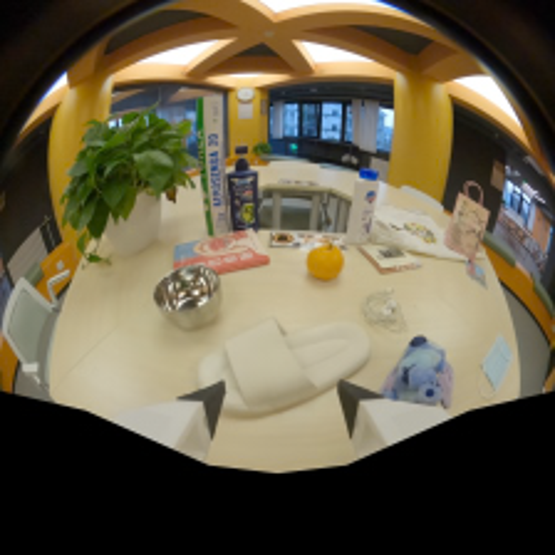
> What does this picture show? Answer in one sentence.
A gripper's view of a pale table holding a mix of items, including a white slipper, a metal bowl, an orange, a leafy plant and a blue plush toy.
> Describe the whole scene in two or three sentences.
A wide fisheye view shows a light-coloured table in a room with yellow pillars and bright ceiling panels between curved beams. Various everyday things are spread over the table, such as a potted plant, bottles, a fruit, a slipper and a soft toy. Two dark gripper tips reach in from the bottom, and there are windows in the background.
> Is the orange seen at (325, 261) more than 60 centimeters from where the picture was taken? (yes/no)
No.
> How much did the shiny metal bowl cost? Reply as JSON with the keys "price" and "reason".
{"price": null, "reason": "The photo doesn't show what the bowl cost."}
